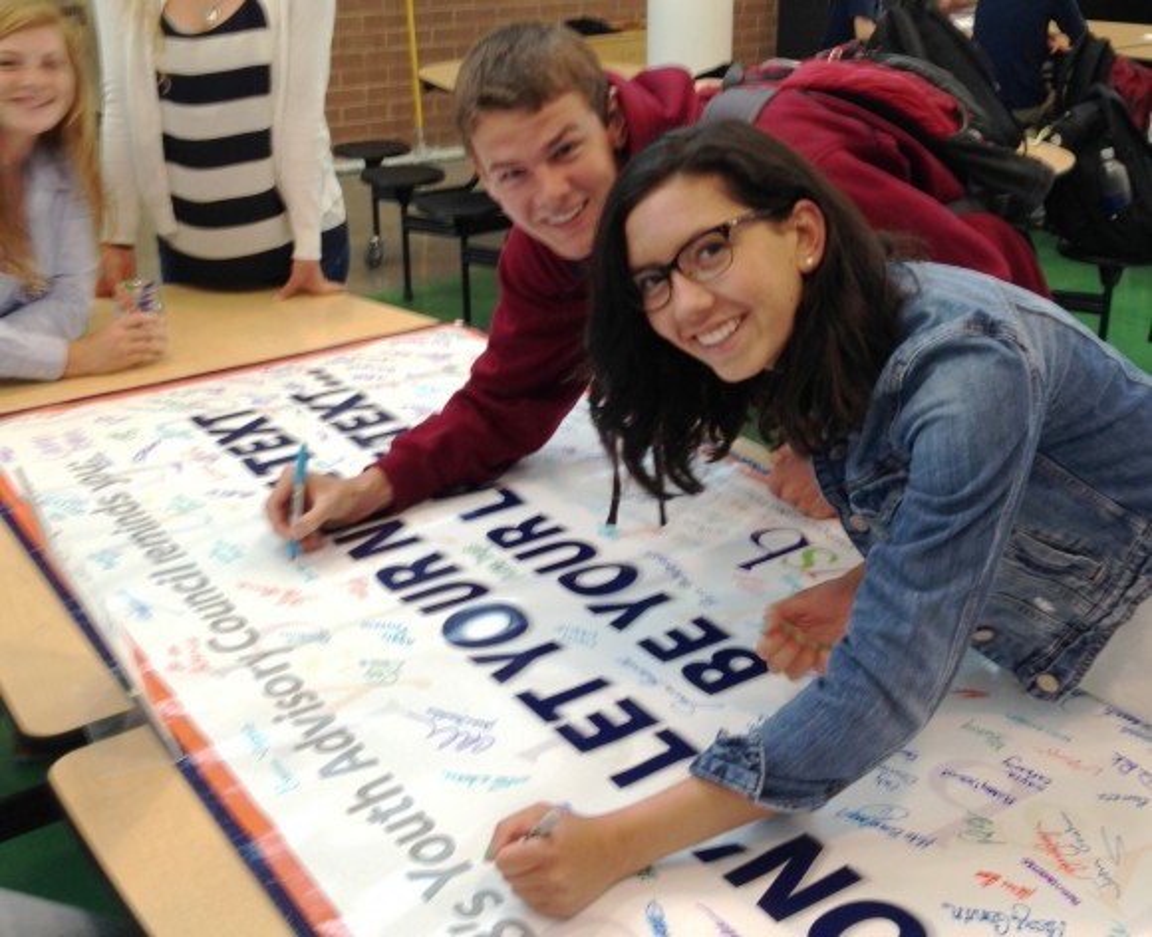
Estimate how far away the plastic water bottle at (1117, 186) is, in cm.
312.5
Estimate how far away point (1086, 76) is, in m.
4.402
